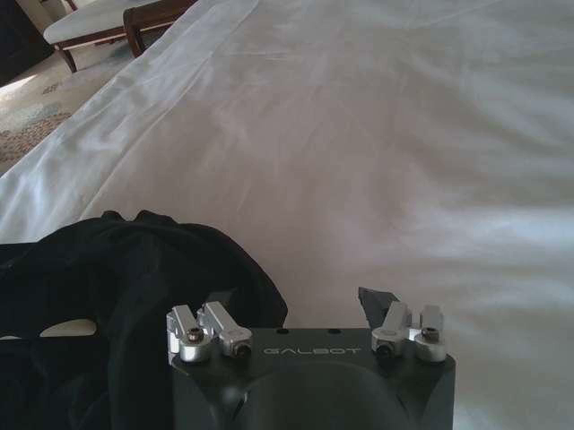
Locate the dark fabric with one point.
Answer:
[117, 296]

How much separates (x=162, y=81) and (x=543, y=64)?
0.55 m

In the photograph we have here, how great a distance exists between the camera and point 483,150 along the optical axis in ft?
0.97

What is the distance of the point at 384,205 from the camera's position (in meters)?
0.29

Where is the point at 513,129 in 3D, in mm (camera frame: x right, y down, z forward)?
(200, -76, 301)

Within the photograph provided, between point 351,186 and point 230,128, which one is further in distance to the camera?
point 230,128

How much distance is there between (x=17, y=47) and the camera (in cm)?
389.4

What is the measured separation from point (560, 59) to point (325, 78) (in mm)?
245

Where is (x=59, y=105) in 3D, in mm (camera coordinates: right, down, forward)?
(-1782, -899, 2779)

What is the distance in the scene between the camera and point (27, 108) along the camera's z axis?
2.95m

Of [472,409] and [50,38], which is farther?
[50,38]

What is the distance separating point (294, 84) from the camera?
0.46 metres

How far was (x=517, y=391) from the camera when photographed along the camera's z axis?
184 mm

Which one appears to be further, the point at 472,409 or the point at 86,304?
the point at 86,304

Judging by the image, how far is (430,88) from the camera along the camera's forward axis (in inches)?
14.71

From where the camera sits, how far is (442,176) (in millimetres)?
289

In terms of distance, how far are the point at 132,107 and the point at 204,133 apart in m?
0.22

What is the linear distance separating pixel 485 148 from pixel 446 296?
0.15 m
